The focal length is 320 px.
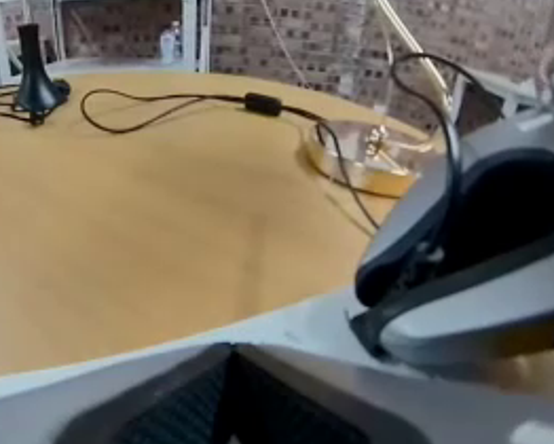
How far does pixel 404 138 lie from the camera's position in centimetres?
33.9

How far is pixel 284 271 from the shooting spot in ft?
0.627

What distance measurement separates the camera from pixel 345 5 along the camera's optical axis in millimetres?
1515

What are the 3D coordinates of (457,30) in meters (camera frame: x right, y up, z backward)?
(1.133, 1.101, -1.630)

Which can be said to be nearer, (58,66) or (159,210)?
(159,210)

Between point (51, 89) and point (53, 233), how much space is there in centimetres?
35.5

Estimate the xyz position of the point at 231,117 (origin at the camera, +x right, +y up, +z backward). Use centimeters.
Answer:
(-6.0, 14.5, -41.9)

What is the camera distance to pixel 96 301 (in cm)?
14.8

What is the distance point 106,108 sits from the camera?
1.326ft

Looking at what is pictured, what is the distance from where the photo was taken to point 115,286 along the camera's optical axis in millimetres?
158

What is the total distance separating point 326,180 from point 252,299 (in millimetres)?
160

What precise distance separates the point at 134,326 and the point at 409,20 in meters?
2.053

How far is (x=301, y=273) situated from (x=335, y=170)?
13.3cm

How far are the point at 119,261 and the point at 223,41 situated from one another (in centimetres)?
174.4

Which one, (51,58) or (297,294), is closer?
(297,294)

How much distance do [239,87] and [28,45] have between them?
388 mm

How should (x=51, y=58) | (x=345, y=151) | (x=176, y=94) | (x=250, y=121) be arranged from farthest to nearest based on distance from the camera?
(x=51, y=58) → (x=176, y=94) → (x=250, y=121) → (x=345, y=151)

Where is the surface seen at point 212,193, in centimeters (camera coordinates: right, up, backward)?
(-5.2, 2.3, -25.0)

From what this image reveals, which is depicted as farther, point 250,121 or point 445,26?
point 445,26

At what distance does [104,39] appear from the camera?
1.448 metres

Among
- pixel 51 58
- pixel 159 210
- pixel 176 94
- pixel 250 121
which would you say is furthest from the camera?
pixel 51 58

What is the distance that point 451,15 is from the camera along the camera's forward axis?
1576 mm

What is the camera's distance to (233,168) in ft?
0.956
